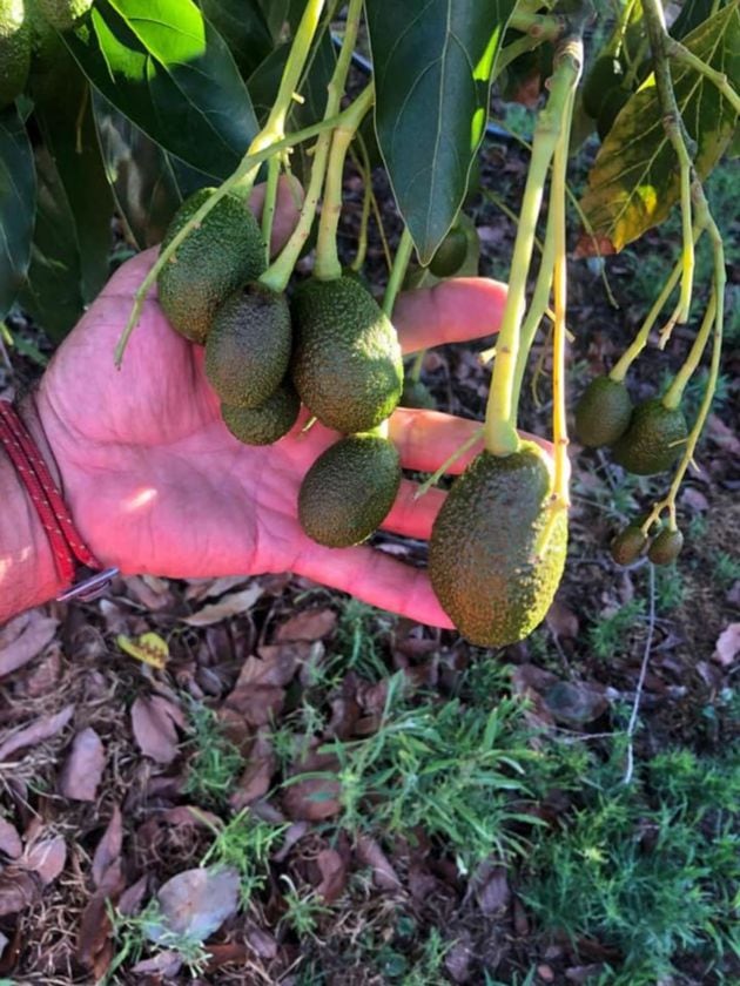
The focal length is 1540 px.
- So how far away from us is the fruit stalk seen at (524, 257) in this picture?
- 58.3 cm
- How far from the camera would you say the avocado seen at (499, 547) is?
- 61.3 cm
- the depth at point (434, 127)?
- 58.8 cm
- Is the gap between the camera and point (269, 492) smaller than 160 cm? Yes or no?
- yes
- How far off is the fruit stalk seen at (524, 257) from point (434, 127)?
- 6.1 cm
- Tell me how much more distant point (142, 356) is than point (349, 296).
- 13.2 cm
